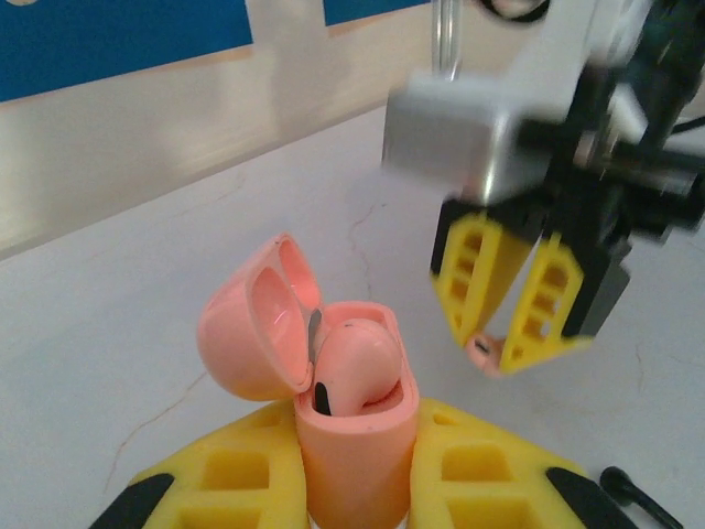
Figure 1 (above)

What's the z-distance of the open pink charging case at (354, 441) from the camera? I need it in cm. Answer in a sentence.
Along the camera's viewing axis, the open pink charging case at (354, 441) is 6.4 centimetres out.

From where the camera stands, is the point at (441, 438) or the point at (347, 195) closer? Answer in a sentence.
In this photo, of the point at (441, 438) and the point at (347, 195), the one closer to the camera is the point at (441, 438).

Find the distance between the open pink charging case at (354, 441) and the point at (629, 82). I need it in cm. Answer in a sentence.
A string stretched from the open pink charging case at (354, 441) to the point at (629, 82) would measure 16.2 centimetres.

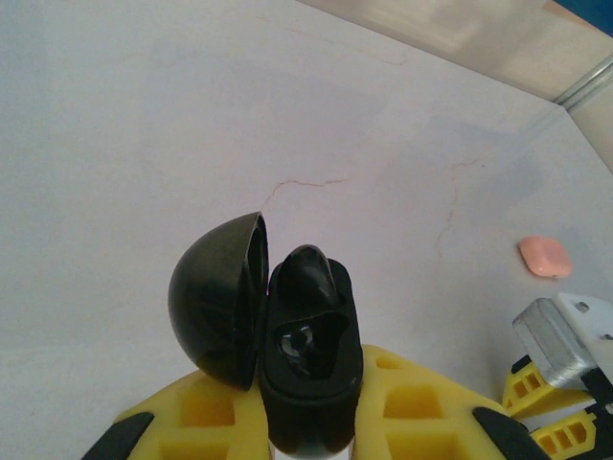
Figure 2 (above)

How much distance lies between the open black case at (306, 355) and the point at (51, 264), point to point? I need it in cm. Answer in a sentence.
The point at (51, 264) lies at a distance from the open black case at (306, 355) of about 17.6 centimetres.

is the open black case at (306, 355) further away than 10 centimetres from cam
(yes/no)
No.

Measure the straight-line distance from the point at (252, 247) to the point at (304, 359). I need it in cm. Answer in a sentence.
The actual distance between the point at (252, 247) and the point at (304, 359) is close to 2.7 centimetres.

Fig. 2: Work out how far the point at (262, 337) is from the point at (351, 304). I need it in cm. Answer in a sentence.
A string stretched from the point at (262, 337) to the point at (351, 304) would measure 2.1 centimetres.

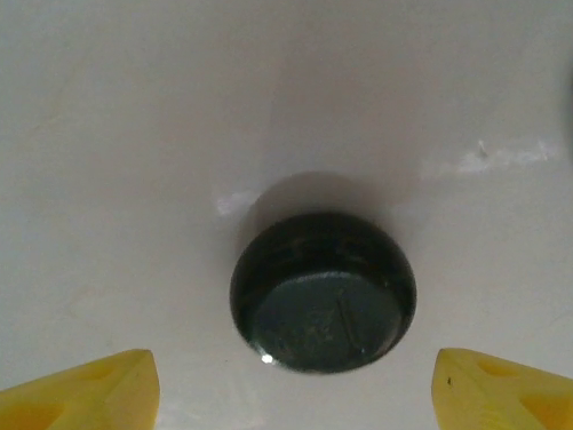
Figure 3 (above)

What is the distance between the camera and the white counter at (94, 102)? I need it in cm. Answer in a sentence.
The camera's distance to the white counter at (94, 102) comes out to 10.4 centimetres.

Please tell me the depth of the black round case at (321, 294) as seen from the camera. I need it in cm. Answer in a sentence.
The black round case at (321, 294) is at a depth of 11.0 centimetres.

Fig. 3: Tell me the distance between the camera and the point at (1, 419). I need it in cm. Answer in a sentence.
The range from the camera to the point at (1, 419) is 6.9 centimetres.

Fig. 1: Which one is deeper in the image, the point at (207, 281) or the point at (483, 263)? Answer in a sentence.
Given the point at (483, 263) and the point at (207, 281), the farther one from the lens is the point at (207, 281).

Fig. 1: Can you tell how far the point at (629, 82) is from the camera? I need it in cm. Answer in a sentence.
From where the picture was taken, the point at (629, 82) is about 15.4 centimetres away.

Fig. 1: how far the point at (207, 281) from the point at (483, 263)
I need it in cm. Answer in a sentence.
The point at (207, 281) and the point at (483, 263) are 24.8 centimetres apart.

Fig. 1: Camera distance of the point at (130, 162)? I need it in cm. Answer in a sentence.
The depth of the point at (130, 162) is 49.3 centimetres.

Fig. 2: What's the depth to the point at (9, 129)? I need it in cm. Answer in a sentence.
The point at (9, 129) lies at roughly 21.8 centimetres from the camera.

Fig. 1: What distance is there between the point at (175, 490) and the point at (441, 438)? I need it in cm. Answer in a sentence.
The actual distance between the point at (175, 490) and the point at (441, 438) is close to 4.1 centimetres.

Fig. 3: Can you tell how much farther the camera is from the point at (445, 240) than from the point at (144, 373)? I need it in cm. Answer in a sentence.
The point at (445, 240) is more remote from the camera than the point at (144, 373) by 3.7 centimetres.

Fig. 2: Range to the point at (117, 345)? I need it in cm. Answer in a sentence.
The point at (117, 345) is at a depth of 18.7 centimetres.

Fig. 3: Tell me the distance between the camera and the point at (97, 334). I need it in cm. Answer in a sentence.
In camera coordinates, the point at (97, 334) has a depth of 14.3 centimetres.

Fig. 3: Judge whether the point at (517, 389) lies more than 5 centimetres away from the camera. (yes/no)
Yes.

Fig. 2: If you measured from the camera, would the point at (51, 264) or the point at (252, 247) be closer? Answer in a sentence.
From the camera's viewpoint, the closer of the point at (51, 264) and the point at (252, 247) is the point at (252, 247).

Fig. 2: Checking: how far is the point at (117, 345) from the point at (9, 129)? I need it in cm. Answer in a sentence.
The distance separating the point at (117, 345) and the point at (9, 129) is roughly 14.4 centimetres.

